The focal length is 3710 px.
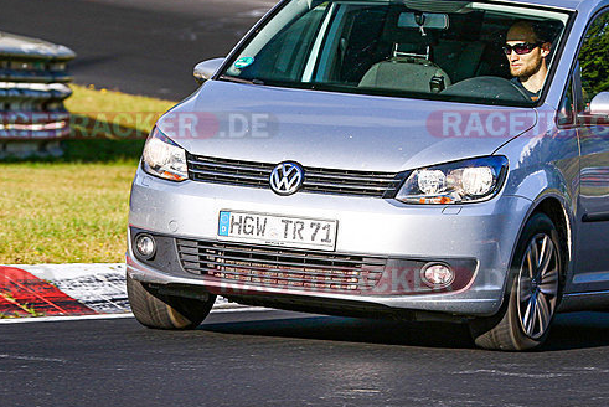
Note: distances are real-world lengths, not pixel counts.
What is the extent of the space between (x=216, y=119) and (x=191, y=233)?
71cm

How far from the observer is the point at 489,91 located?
1711 centimetres

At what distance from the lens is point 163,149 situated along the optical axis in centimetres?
1631

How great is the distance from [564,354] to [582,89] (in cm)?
127

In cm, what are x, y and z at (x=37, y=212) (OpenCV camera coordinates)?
(-182, 6, 2535)

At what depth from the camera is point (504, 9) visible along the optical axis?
17.9 m

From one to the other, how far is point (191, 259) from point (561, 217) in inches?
74.8

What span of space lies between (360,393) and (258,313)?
5473mm

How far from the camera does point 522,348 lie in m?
16.7

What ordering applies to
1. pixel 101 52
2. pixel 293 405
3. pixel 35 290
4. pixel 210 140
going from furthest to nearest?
pixel 101 52 → pixel 35 290 → pixel 210 140 → pixel 293 405

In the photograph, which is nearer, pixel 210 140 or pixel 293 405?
pixel 293 405

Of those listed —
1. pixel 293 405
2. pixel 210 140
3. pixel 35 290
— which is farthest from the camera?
pixel 35 290

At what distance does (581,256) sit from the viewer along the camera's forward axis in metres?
17.3

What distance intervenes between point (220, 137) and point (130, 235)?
0.74 m

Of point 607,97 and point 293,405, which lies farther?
point 607,97

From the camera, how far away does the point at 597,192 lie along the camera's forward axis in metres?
17.5

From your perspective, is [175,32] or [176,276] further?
[175,32]

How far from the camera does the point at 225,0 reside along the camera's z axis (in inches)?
2212

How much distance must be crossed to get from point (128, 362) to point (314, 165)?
1.14 metres

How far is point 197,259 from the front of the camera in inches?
630

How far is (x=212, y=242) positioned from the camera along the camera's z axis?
15840 mm

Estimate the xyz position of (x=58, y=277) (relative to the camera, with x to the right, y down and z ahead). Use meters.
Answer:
(-1.32, 0.40, 20.05)

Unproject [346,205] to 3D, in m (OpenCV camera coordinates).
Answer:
(0.18, 0.01, 15.45)
